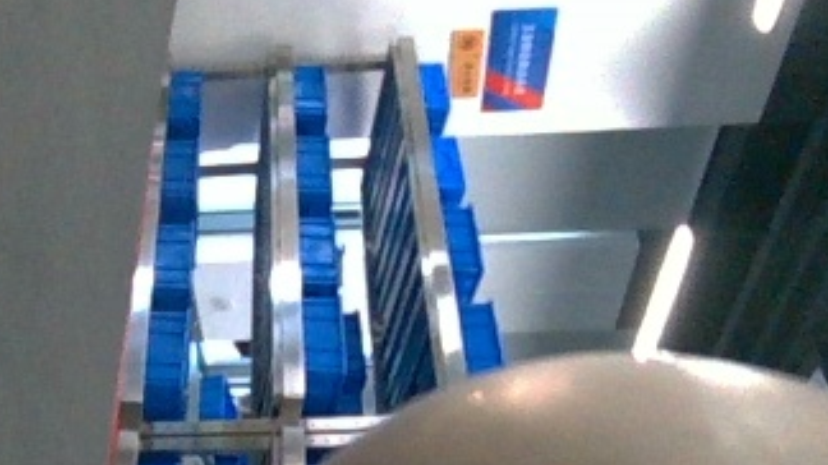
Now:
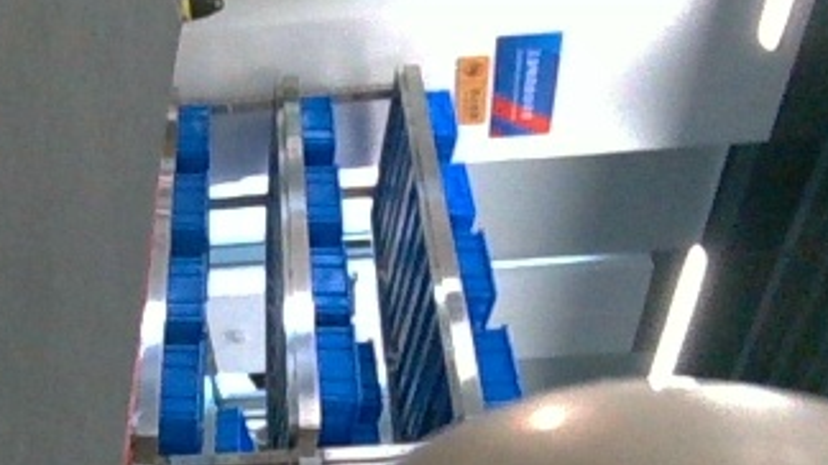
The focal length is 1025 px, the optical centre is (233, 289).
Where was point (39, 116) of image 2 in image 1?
[35, 86]
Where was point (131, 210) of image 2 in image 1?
[124, 181]
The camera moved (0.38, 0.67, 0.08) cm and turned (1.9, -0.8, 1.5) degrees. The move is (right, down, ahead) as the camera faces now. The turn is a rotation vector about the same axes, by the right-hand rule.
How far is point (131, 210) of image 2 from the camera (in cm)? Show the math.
Match in image 1: (124, 181)
Lens distortion: small
Without the rotation = (124, 181) rotated by (-1.9, 0.8, -1.5) degrees = (136, 218)
Parallax in y = 218 − 210 = 8 px, too small to triangulate
Estimated depth ≈ 97.6 cm
